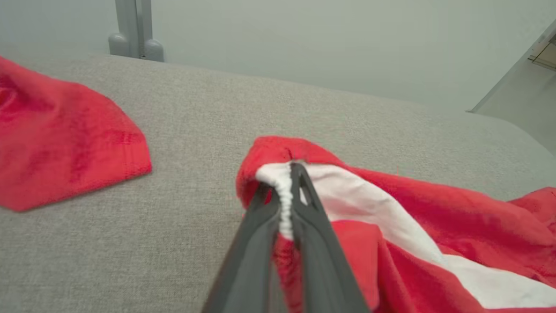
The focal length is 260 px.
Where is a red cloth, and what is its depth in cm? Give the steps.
Location: (60, 143)
Edges: (4, 206), (52, 78)
Size in the image = √((52 - 4)² + (206 - 78)²) = 137 px
True size ≈ 8.7 cm
Distance from the camera = focal length × true size / size in the image = 260 × 8.7 / 137 = 16.5 cm
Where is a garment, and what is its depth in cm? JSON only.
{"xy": [461, 256], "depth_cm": 19.8}
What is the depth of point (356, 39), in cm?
59.7
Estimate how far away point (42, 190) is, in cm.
15.1
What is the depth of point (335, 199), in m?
0.123
